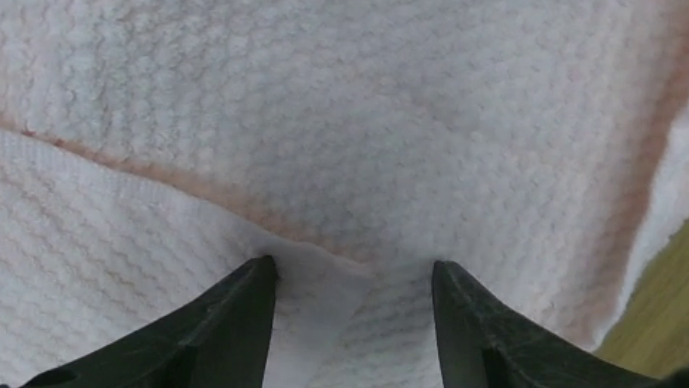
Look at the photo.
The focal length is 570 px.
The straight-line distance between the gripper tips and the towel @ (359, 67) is 5 centimetres.
